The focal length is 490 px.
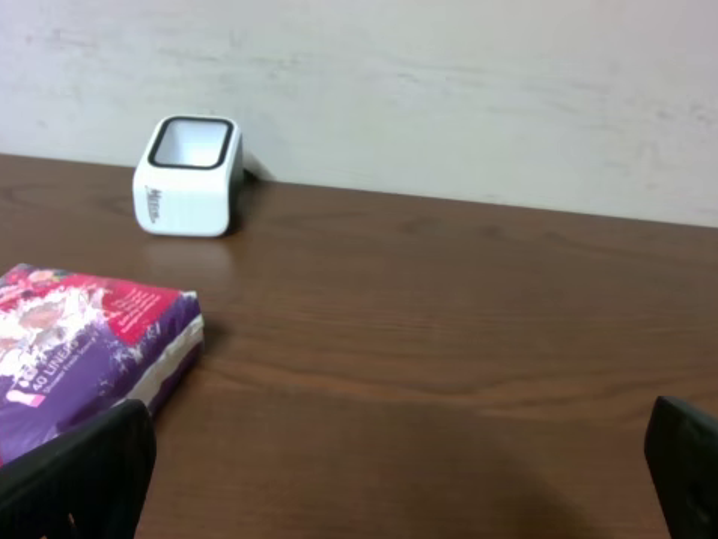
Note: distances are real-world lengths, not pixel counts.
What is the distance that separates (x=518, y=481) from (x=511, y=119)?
40.4 centimetres

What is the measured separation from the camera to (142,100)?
58.2 centimetres

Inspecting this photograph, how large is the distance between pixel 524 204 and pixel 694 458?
1.788ft

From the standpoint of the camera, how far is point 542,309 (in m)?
0.411

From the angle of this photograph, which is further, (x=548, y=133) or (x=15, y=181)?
(x=15, y=181)

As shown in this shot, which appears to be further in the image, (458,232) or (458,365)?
(458,232)

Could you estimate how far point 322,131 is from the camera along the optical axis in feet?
1.888

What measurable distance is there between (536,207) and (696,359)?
10.85 inches

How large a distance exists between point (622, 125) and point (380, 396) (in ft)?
1.401

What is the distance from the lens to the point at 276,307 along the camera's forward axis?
1.311 ft

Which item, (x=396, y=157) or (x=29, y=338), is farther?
(x=396, y=157)

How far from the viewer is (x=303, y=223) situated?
529mm

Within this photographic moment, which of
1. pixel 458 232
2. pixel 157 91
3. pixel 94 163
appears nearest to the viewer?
pixel 458 232

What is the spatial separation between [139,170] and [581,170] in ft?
1.562

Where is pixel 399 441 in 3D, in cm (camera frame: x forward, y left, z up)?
(29.2, -2.5, -10.3)

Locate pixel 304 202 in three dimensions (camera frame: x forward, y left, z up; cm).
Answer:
(57.4, 6.2, 7.8)

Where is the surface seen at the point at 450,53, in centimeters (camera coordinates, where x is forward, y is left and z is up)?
(51.3, -9.9, 23.0)

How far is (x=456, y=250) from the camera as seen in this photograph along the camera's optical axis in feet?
1.609

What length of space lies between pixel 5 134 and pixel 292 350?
20.55 inches

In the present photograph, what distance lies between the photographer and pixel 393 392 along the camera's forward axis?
325mm

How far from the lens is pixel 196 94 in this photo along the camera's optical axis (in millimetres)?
570

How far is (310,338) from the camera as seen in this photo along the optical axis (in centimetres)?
37.0

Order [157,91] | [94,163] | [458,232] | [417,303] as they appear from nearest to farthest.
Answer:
[417,303] → [458,232] → [157,91] → [94,163]
